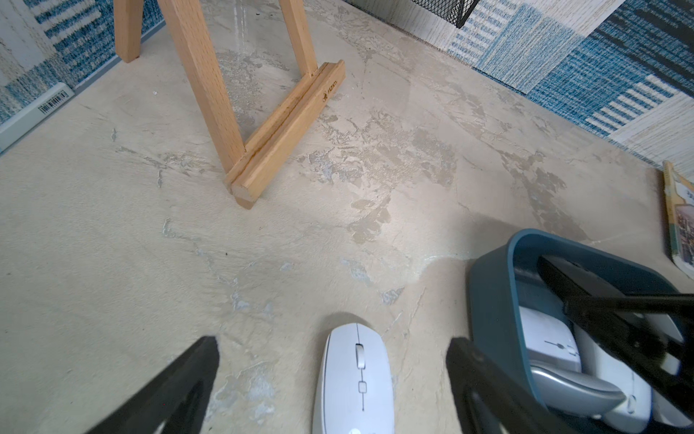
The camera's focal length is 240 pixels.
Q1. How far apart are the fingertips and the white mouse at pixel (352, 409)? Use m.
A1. 0.106 m

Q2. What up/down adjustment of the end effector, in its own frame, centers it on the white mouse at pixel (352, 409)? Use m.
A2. down: 0.101 m

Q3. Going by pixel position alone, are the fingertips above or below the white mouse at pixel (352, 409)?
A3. above

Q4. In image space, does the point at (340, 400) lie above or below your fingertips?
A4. below

